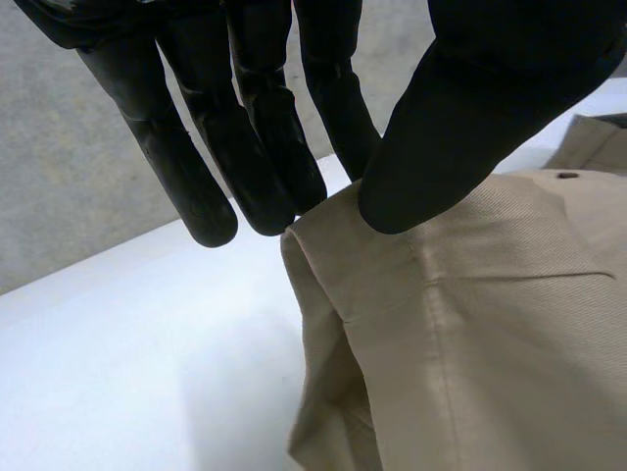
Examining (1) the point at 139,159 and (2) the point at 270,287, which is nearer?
(2) the point at 270,287

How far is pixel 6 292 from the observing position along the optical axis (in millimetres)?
630

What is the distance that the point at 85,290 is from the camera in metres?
0.567

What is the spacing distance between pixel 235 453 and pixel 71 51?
614 mm

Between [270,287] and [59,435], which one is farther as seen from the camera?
[270,287]

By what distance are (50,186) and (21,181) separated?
1.54 inches

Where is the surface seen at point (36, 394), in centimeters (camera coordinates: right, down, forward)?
(-28.8, 16.2, 39.6)

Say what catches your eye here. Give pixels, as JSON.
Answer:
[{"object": "shorts", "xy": [490, 325]}]

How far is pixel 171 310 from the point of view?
480 mm

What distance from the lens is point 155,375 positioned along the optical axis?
391 mm

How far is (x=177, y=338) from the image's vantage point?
43.5cm

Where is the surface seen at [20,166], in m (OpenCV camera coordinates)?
(-0.459, -0.113, 0.594)

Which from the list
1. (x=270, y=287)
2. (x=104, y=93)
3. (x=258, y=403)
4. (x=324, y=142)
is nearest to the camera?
(x=258, y=403)

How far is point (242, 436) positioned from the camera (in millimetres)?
318

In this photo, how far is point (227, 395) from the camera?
0.355 meters

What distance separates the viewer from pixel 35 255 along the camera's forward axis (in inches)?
25.10

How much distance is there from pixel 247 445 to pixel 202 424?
0.050 metres

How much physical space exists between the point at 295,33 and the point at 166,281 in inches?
19.77
